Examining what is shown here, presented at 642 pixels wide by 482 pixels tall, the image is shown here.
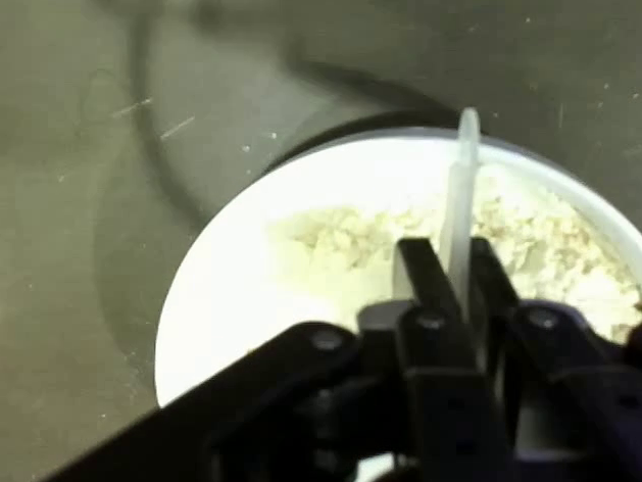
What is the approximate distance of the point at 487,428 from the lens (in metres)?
0.09

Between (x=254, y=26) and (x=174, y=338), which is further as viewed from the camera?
(x=254, y=26)

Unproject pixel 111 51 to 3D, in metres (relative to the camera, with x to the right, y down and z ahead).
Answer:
(-0.078, -0.071, 0.278)

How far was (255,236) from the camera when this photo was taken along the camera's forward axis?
230 millimetres

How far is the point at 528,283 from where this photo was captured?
22.5 cm

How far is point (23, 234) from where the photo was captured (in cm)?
30.7

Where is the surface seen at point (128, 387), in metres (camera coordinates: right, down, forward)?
(-0.083, 0.063, 0.325)

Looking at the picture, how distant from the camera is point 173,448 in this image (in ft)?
0.31

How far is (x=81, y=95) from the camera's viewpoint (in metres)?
0.28

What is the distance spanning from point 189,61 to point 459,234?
0.15 meters

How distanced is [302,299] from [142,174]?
92mm

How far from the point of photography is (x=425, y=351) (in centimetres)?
11.8

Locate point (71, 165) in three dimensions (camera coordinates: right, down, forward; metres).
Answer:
(-0.099, -0.030, 0.295)

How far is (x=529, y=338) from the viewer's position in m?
0.12

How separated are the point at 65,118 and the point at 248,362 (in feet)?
0.67

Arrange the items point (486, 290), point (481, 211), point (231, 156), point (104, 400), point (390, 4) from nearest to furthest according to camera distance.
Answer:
1. point (486, 290)
2. point (481, 211)
3. point (390, 4)
4. point (231, 156)
5. point (104, 400)

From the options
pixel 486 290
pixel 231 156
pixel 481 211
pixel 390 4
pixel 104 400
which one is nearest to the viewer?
pixel 486 290

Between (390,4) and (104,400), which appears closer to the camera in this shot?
(390,4)

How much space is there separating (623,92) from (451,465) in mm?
209

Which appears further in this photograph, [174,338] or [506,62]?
[506,62]

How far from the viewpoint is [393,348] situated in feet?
0.42

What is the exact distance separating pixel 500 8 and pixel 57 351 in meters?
0.23

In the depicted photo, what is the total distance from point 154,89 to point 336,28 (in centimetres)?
7.2
